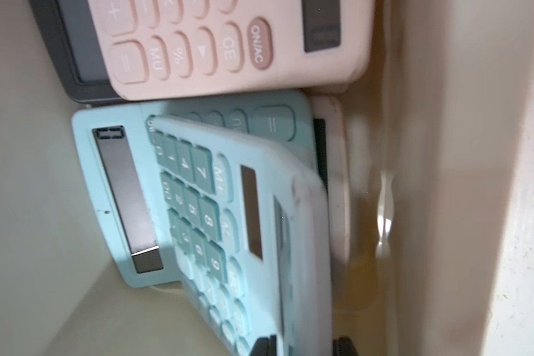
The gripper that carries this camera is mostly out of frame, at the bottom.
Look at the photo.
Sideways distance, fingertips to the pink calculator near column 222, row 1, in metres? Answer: 0.037 to the left
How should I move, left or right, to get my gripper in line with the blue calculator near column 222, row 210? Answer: left
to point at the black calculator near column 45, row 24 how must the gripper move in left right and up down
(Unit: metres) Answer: 0.143 to the left / 0.094 up
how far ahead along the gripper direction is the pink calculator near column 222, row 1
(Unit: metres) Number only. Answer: 0.076
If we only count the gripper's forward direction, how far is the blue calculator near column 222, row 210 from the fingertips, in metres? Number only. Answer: 0.046
